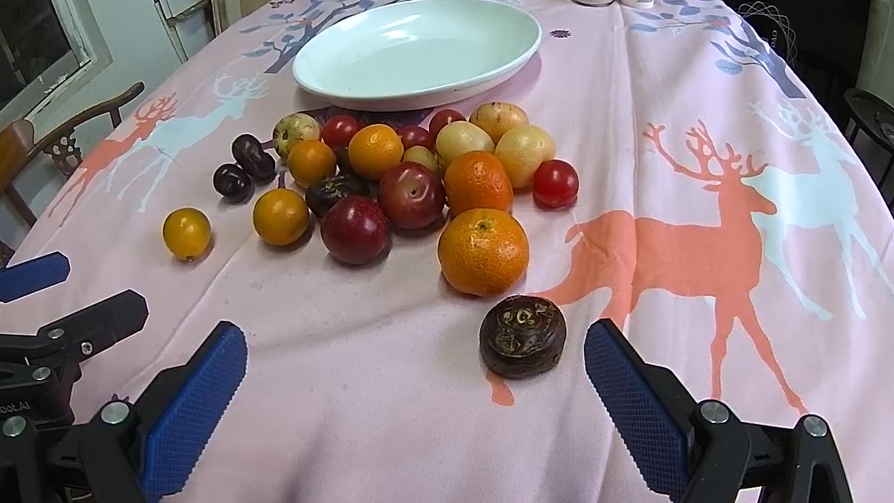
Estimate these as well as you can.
Q: Does the big orange at (483, 253) fit in 0.021m of space side to side?
A: Nope
Q: The red fruit at (355, 231) width? Report lengths in m. A rough figure will do.
A: 0.04m
Q: Which sits further from the lens, the red fruit at (355, 231) or the dark wrinkled fruit at (521, 338)?
A: The red fruit
